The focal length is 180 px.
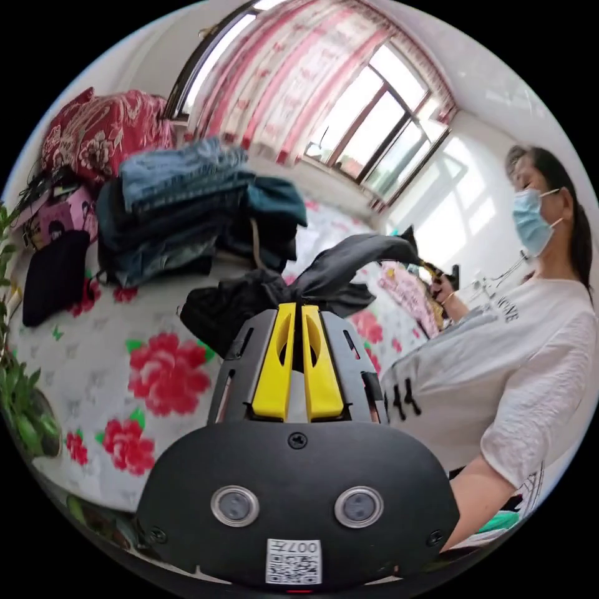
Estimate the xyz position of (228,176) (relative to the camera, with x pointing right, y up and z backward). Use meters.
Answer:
(-0.222, 0.390, -0.430)

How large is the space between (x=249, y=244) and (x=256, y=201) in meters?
0.18

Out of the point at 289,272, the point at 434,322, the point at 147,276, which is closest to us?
the point at 147,276

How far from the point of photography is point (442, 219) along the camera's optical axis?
83.79 inches

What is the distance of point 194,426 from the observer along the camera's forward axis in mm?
345

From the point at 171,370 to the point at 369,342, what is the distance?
905 millimetres

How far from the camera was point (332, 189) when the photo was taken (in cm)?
241.9

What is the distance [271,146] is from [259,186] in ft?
4.93

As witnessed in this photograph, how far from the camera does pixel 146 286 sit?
0.50 m

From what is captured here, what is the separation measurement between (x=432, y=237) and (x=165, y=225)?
3.41m

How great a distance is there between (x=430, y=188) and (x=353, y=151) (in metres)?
1.46

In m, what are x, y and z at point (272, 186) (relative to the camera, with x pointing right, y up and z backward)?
(-0.125, 0.526, -0.683)

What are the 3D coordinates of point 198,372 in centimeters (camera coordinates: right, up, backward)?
(-30.0, -20.0, -44.2)

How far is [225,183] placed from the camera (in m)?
0.43

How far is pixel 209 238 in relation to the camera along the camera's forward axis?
1.856 ft

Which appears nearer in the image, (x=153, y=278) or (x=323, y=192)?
(x=153, y=278)

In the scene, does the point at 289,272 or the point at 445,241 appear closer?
the point at 289,272

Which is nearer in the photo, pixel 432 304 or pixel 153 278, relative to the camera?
pixel 153 278

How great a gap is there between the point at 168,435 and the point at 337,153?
3448 millimetres

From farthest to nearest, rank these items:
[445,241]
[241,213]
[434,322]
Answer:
[445,241] > [434,322] > [241,213]

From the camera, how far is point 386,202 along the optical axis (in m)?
2.55

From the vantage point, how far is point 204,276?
0.66 m

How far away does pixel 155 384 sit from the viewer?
35.5cm
